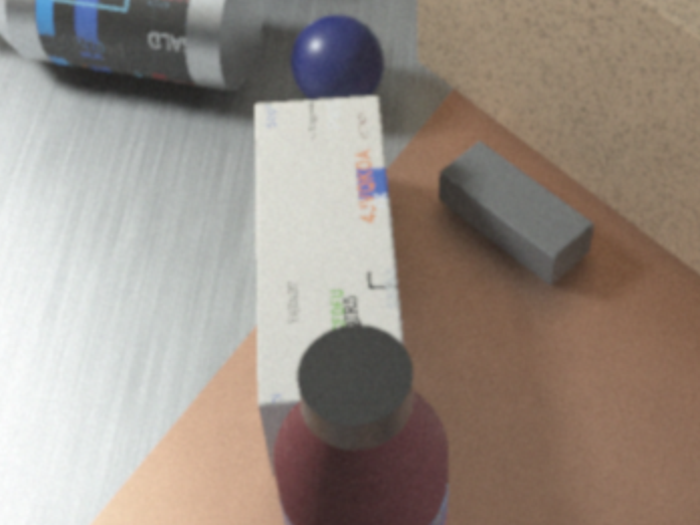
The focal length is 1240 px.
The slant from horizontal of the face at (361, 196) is 0°.
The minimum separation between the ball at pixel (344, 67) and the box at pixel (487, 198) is 0.056 meters.
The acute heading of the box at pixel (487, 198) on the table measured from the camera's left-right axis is 47°.
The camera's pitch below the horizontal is 54°.
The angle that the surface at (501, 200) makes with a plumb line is 89°.
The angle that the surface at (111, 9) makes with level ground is 50°.
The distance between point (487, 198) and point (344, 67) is 0.088 meters.
